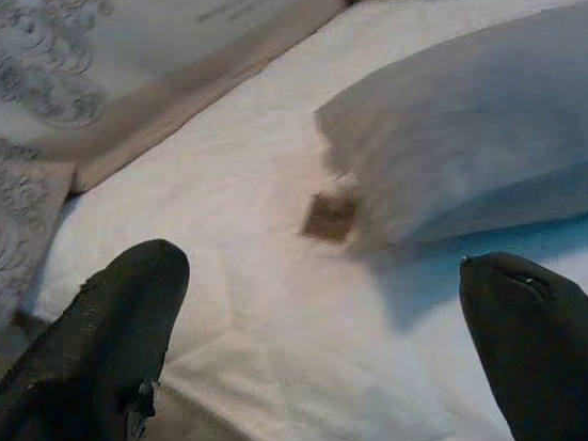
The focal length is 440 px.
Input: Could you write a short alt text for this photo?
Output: A gripper with two dark fingers hovers over a pale bed-like surface.
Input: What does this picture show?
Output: It shows two dark gripper fingers above a white cloth surface, with a plain grey pillow-like object, a small brown square patch and some patterned fabric at the left.
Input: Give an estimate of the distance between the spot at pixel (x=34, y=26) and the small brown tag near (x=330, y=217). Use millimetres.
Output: 477
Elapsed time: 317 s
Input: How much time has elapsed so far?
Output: 317 seconds have elapsed.
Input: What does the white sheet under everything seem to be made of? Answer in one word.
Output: Fabric
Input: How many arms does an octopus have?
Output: An octopus has eight arms.
